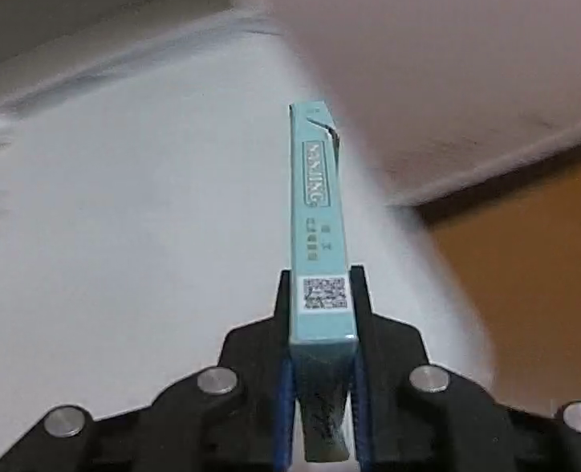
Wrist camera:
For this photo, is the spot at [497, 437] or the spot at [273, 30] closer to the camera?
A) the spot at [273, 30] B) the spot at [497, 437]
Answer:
B) the spot at [497, 437]
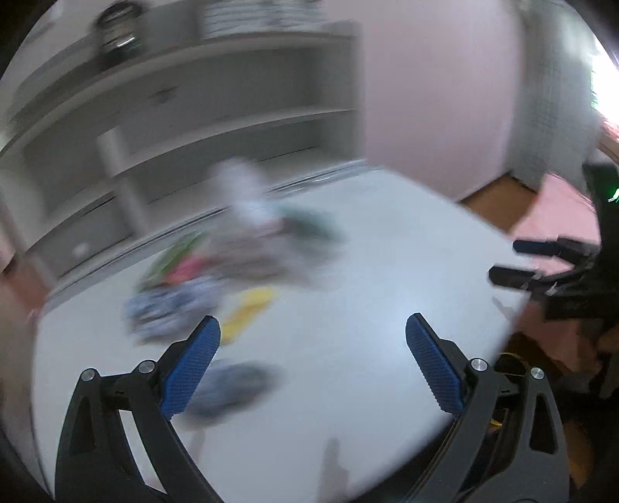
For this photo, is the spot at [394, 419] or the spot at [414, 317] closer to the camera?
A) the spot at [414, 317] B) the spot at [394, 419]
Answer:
A) the spot at [414, 317]
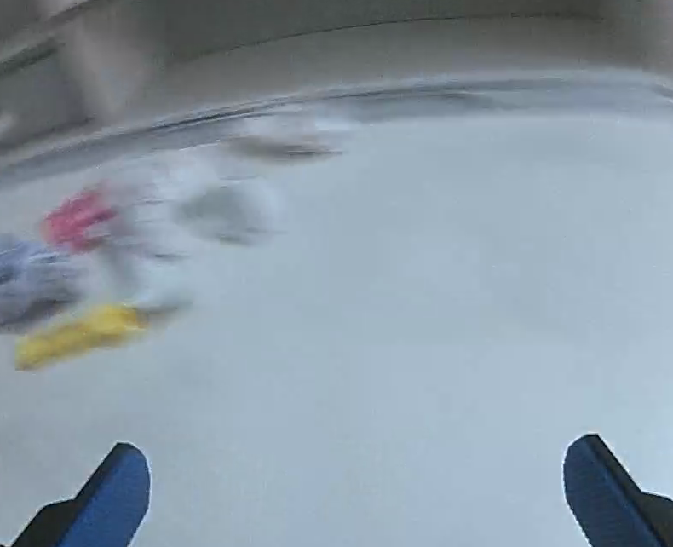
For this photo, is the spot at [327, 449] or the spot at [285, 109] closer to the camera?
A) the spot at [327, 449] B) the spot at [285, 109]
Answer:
A) the spot at [327, 449]
